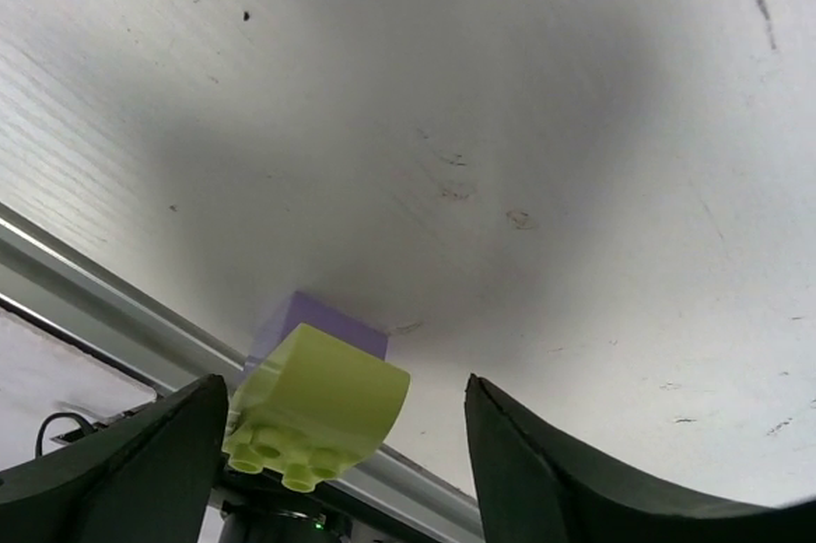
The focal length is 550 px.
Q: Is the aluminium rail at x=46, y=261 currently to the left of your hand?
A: yep
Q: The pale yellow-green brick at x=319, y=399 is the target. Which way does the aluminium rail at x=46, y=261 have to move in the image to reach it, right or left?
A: right
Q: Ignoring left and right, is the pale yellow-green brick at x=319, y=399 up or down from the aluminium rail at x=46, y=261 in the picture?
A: down
